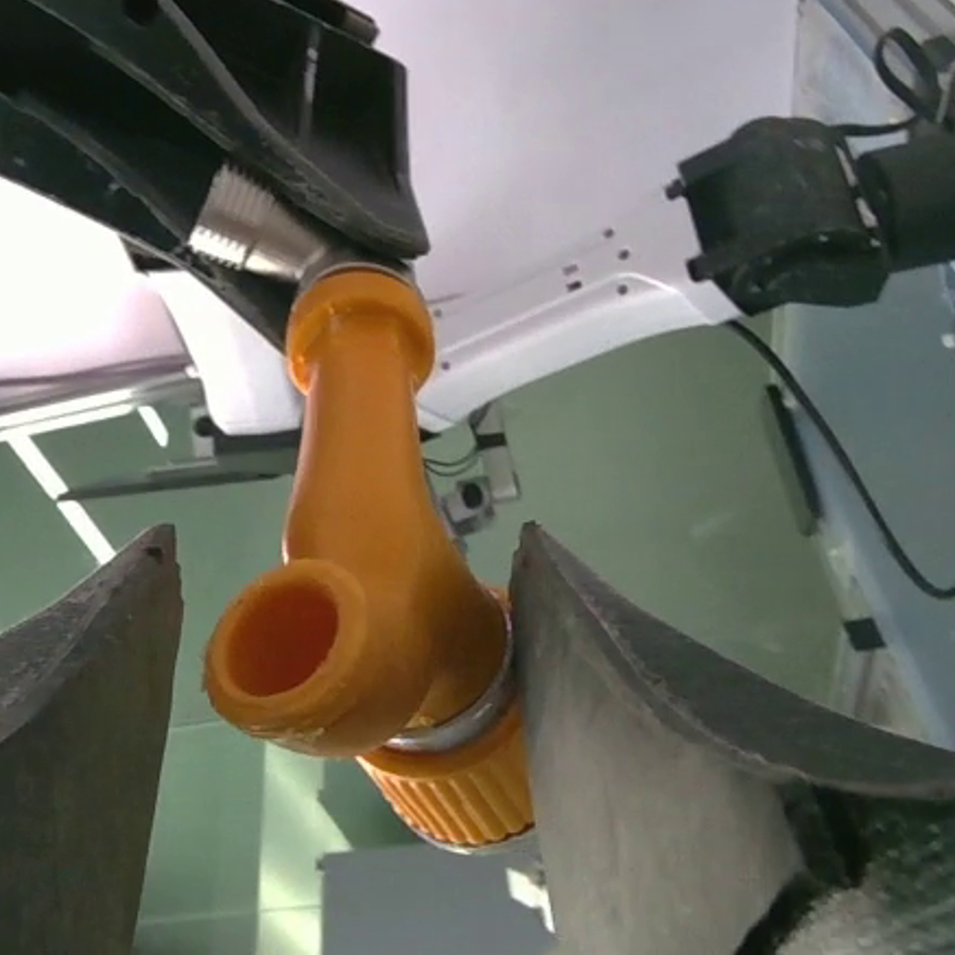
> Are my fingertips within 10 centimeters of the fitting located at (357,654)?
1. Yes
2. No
1
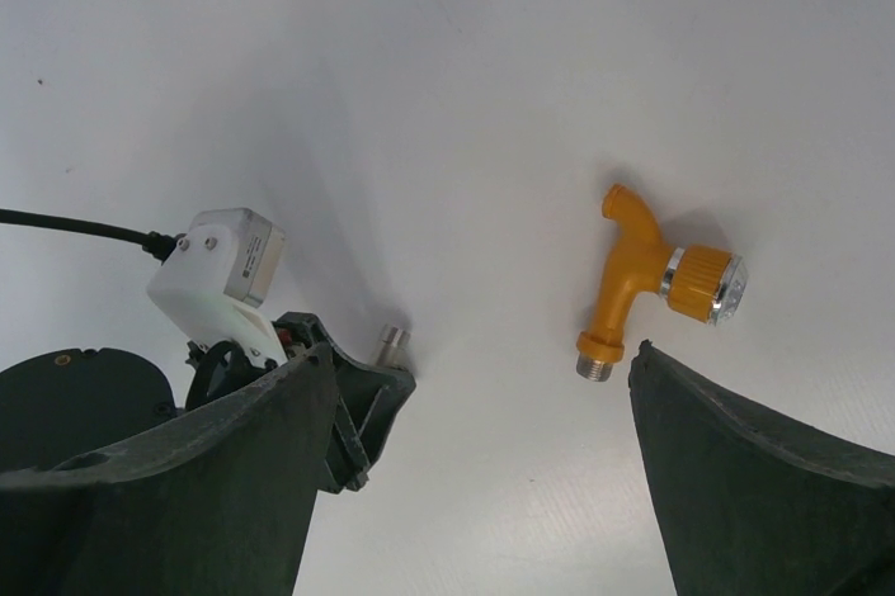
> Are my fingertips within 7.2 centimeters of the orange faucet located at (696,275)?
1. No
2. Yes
1
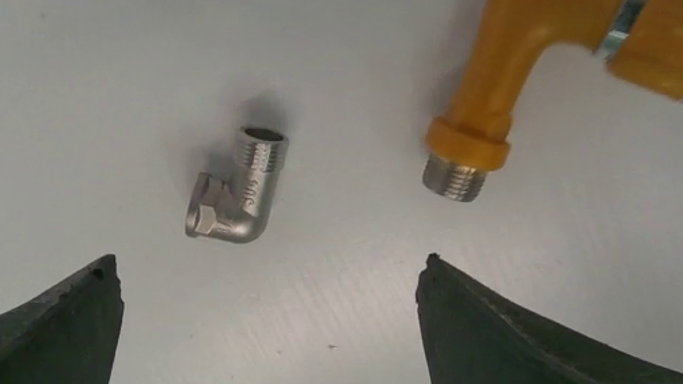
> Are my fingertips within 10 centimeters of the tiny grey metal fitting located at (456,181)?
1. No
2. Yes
2
